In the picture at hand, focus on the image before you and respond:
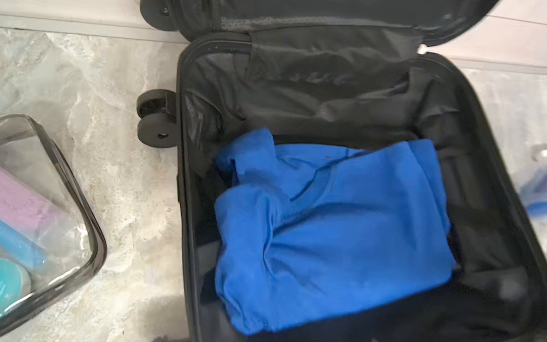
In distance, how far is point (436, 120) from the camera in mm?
423

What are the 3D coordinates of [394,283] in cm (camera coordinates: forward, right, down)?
(32.2, 12.5, 11.0)

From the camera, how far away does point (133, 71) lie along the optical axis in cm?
42.0

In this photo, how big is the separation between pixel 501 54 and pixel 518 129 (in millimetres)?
154

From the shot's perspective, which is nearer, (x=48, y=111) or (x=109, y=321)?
(x=109, y=321)

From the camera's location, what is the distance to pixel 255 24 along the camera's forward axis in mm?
353

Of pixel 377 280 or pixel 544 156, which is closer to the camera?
pixel 377 280

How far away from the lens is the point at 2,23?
0.404 meters

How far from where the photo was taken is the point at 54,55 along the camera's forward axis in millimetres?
403

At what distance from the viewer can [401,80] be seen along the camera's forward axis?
1.403 feet

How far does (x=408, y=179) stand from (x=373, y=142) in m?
0.089

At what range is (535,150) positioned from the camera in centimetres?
53.7

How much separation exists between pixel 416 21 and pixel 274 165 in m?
0.249

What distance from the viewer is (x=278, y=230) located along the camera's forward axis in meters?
0.316

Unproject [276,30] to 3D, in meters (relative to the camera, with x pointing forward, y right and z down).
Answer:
(0.358, 0.002, -0.150)

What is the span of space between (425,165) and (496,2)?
7.47 inches

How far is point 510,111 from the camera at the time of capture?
1.828 ft

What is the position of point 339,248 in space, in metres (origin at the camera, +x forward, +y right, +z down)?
(0.322, 0.068, 0.076)

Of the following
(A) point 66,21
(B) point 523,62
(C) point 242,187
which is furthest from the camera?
(B) point 523,62

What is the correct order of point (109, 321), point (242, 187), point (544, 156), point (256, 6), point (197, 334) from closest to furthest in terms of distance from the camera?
point (197, 334)
point (242, 187)
point (109, 321)
point (256, 6)
point (544, 156)

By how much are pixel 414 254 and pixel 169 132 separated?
0.301 metres

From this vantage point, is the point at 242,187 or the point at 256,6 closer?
the point at 242,187

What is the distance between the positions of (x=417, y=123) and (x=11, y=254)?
0.501 meters
